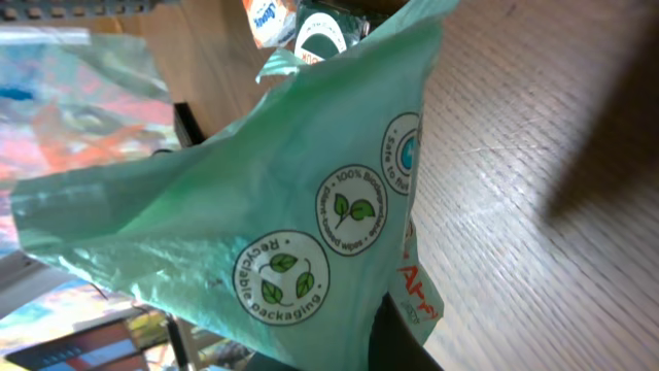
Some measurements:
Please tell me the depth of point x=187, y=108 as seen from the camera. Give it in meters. 0.556 meters from the camera.
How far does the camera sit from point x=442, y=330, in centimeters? Roughly 19.2 centimeters.
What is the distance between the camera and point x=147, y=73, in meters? The camera is 0.859 meters from point x=147, y=73.
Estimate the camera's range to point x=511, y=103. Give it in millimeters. It's roughly 133 millimeters from the lens.
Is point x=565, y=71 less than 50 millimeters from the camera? nope
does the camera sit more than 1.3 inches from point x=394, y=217 yep
